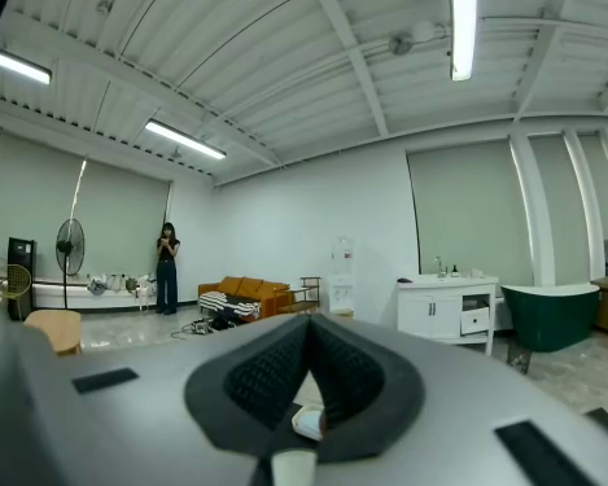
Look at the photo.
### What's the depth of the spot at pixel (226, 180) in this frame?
4.14 m.

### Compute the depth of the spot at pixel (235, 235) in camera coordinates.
4.05 m.

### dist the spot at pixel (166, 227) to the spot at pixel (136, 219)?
0.72 m.

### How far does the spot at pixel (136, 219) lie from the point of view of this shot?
3.20 m.

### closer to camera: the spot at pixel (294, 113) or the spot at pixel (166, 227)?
The spot at pixel (294, 113).

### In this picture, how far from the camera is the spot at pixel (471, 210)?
2.09 m.

